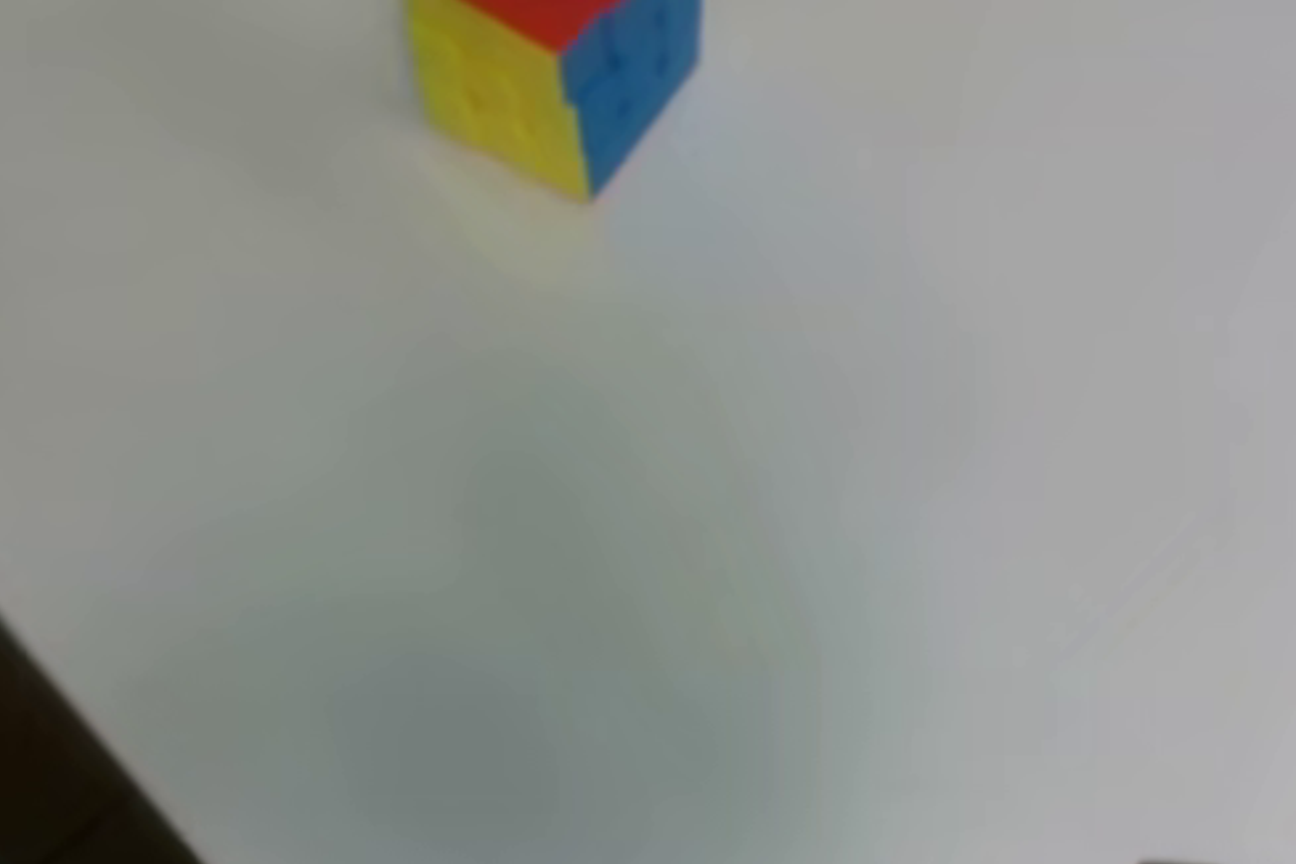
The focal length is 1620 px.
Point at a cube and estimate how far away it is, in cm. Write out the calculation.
Position in the image: (555, 70)
Edge pixels: (422, 96), (671, 96)
Size in pixels = 671 - 422 = 249 px
Physical size ≈ 6.4 cm
Distance = focal length · physical size / size in pixels = 1620 · 6.4 / 249 = 41.6 cm
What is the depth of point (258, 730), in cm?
37.3
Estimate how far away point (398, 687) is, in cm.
37.5
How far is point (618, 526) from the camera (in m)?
0.388
